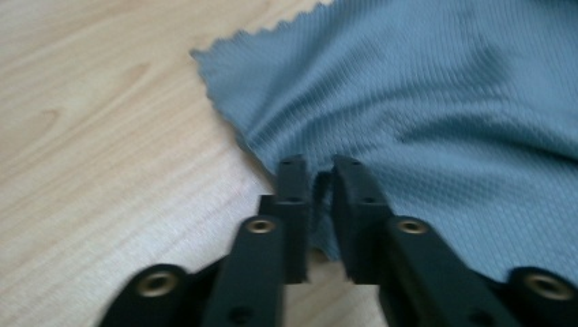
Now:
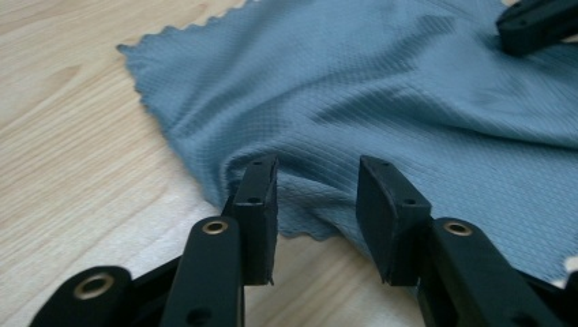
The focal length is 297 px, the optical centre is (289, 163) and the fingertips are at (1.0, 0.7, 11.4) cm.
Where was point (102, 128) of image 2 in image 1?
[174, 127]
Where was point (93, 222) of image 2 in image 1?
[170, 223]
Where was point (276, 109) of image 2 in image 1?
[349, 123]
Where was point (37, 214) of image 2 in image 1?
[117, 211]
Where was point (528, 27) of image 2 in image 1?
out of view
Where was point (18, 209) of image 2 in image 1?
[98, 205]
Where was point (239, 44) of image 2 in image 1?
[310, 50]
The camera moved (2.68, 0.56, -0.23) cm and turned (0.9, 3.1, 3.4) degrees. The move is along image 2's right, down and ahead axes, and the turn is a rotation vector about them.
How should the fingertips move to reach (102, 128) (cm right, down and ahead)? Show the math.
Match in image 1: (174, 127)
Lens distortion: small
Without the rotation = (174, 127) rotated by (-0.9, -3.1, -3.4) degrees = (153, 138)
Disparity in x = 153 - 102 = 51 px
Pixels from centre = 153 - 289 = -136 px
Depth = (focal length * move right - pixels from centre * move ahead) / disparity = (297 * 2.68 - (-136) * (-0.23)) / 51 = (795.96 - 31.28) / 51 = 764.68 / 51 = 15.0 cm
Right of the camera = (x - centre x) * depth / focal length = (102 - 289) * 15.0 / 297 = -9.4 cm
Down from the camera = (y - centre y) * depth / focal length = (128 - 163) * 15.0 / 297 = -1.8 cm
Offset = (right, down, depth) - fingertips = (-9.4, -1.8, 15.0) - (1.0, 0.7, 11.4) = (-10.4, -2.5, 3.6) cm
Between the fingers? no
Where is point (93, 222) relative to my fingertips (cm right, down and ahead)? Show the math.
Match in image 1: (170, 223)
Lens distortion: small
Without the rotation = (170, 223) rotated by (-0.9, -3.1, -3.4) degrees = (155, 237)
Disparity in x = 155 - 93 = 62 px
Pixels from centre = 155 - 289 = -134 px
Depth = (focal length * move right - pixels from centre * move ahead) / disparity = (297 * 2.68 - (-134) * (-0.23)) / 62 = (795.96 - 30.82) / 62 = 765.14 / 62 = 12.3 cm
Right of the camera = (x - centre x) * depth / focal length = (93 - 289) * 12.3 / 297 = -8.1 cm
Down from the camera = (y - centre y) * depth / focal length = (222 - 163) * 12.3 / 297 = 2.4 cm
Offset = (right, down, depth) - fingertips = (-8.1, 2.4, 12.3) - (1.0, 0.7, 11.4) = (-9.1, 1.7, 0.9) cm
Between the fingers? no
